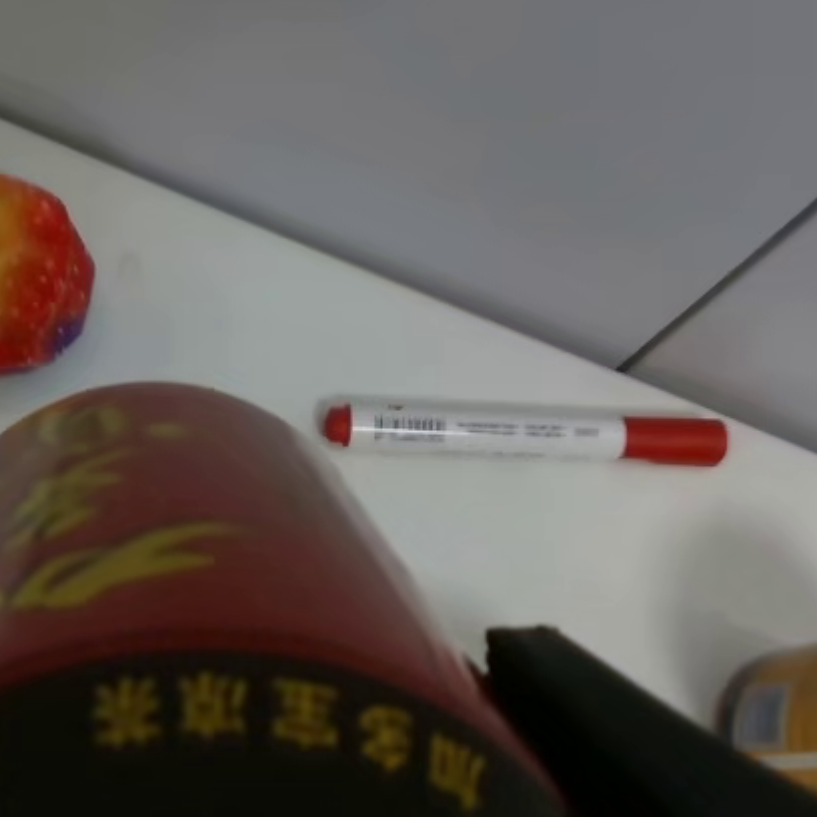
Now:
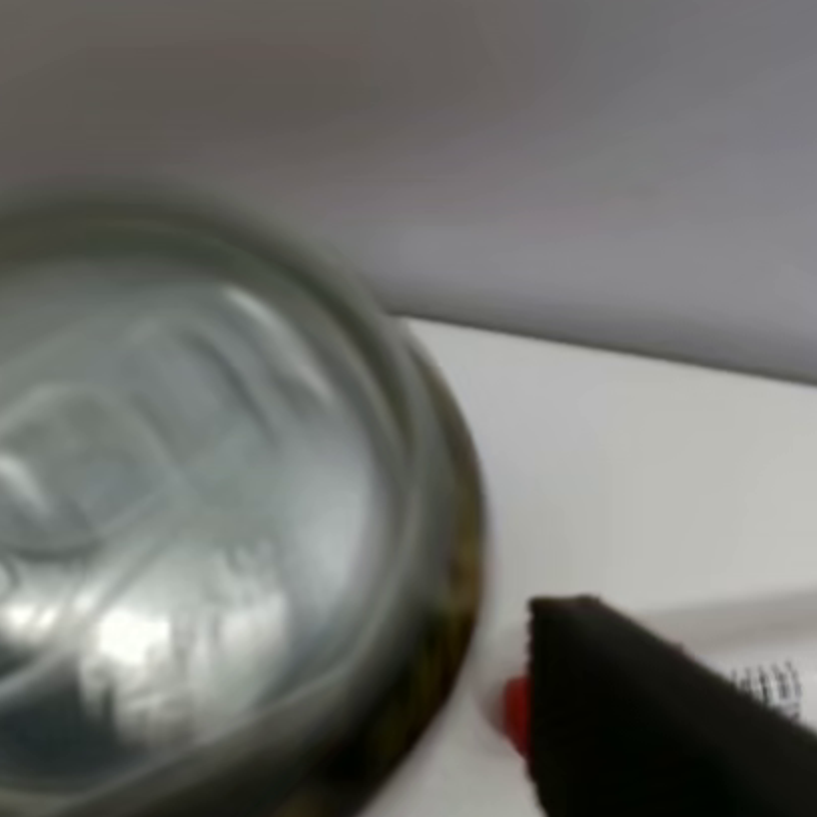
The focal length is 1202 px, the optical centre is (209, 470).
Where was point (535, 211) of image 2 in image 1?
[419, 218]
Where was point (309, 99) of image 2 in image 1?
[337, 149]
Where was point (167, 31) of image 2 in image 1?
[289, 109]
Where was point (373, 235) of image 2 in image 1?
[347, 212]
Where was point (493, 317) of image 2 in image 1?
[392, 265]
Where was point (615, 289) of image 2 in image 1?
[448, 263]
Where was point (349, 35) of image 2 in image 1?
[360, 131]
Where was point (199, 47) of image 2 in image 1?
[299, 118]
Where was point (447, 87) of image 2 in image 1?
[392, 160]
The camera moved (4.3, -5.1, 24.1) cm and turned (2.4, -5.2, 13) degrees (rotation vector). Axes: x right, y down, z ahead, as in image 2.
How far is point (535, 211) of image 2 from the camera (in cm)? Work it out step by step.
Same point in image 1: (419, 218)
Lens distortion: small
With the camera's turn undone = (419, 218) rotated by (-2.4, 5.2, -13) degrees = (473, 212)
Parallax in x = 473 - 535 = -62 px
Pixels from centre = 473 - 209 = 264 px
Depth = (focal length * move right - pixels from centre * move ahead) / parallax = (1202 * 4.3 - 264 * 24.1) / (-62) = (5168.6 - 6362.4) / (-62) = -1193.8 / (-62) = 19.3 cm
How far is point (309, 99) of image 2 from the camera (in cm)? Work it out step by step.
Same point in image 1: (337, 149)
Lens distortion: small
With the camera's turn undone = (337, 149) rotated by (-2.4, 5.2, -13) degrees = (375, 166)
Parallax in y = 166 - 99 = 67 px
Pixels from centre = 166 - 470 = -304 px
Depth = (focal length * move down - pixels from centre * move ahead) / parallax = (1202 * (-5.1) - (-304) * 24.1) / 67 = (-6130.2 - (-7326.4)) / 67 = 1196.2 / 67 = 17.9 cm
